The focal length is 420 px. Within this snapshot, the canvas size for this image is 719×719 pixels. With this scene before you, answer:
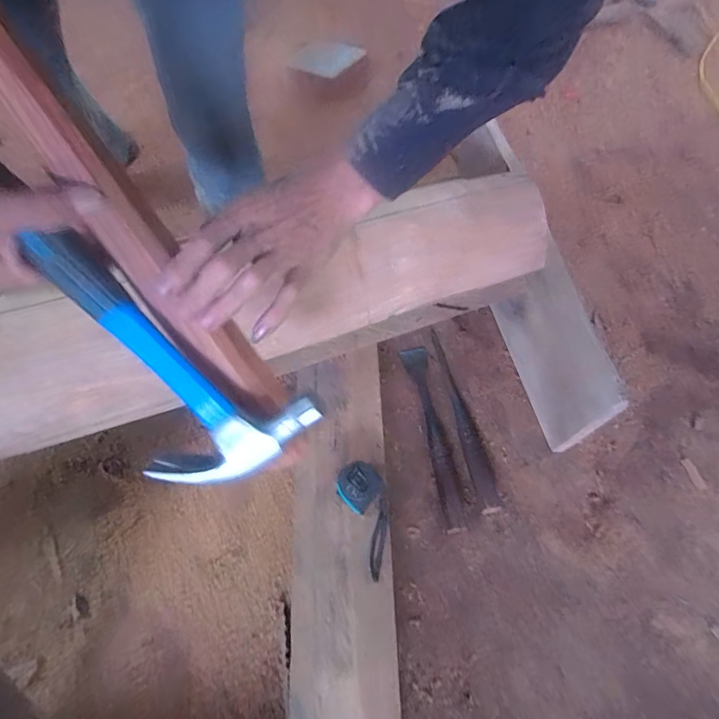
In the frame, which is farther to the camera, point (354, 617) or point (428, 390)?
point (428, 390)

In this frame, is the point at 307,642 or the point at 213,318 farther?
the point at 307,642

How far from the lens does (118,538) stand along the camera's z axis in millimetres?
757

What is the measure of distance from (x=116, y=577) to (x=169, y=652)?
0.149 metres

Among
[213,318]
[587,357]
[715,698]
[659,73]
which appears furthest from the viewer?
[659,73]

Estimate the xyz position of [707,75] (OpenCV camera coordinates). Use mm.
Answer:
(1063, -870, 1231)

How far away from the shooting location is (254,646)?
0.693m

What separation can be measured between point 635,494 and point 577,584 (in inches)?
7.46

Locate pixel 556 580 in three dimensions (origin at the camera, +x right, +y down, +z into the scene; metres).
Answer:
(0.324, 0.359, 0.712)

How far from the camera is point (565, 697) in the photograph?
652 mm

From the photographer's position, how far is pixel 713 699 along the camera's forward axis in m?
0.651

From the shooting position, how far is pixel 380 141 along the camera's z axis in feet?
1.071

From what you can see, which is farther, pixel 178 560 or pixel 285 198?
pixel 178 560

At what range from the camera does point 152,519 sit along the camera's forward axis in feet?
2.513

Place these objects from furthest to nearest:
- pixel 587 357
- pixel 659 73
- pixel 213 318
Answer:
pixel 659 73 → pixel 587 357 → pixel 213 318

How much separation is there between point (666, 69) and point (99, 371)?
1.694m

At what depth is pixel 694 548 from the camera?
2.390 feet

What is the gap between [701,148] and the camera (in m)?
1.110

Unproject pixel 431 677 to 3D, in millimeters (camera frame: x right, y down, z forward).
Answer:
(110, 478, 668)

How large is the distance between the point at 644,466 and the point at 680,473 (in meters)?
0.062

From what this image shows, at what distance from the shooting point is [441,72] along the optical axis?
0.979 feet

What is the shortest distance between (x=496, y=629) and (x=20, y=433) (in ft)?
2.446

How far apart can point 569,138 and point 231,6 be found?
40.73 inches
